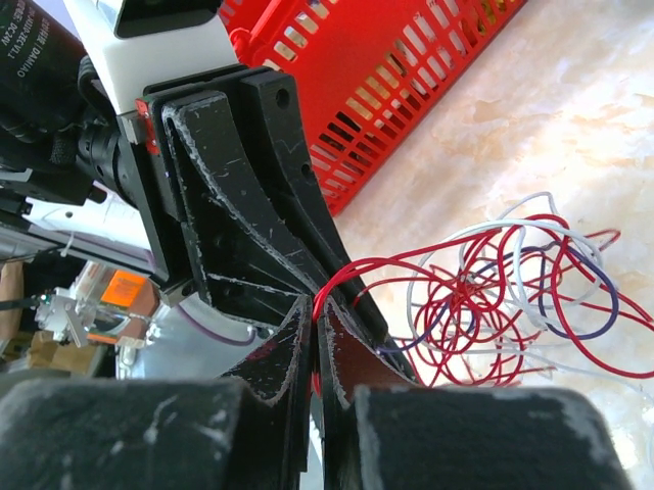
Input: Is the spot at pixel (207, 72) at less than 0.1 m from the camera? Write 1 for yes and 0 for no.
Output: 0
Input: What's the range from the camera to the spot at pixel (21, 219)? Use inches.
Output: About 16.9 in from the camera.
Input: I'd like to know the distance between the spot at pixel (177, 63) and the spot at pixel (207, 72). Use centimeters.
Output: That's roughly 1.2 cm.
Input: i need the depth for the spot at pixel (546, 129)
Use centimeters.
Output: I'd say 37.8 cm.
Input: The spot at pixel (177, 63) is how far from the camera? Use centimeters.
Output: Close to 14.9 cm.
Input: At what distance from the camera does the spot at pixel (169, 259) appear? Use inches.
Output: Maybe 7.1 in.
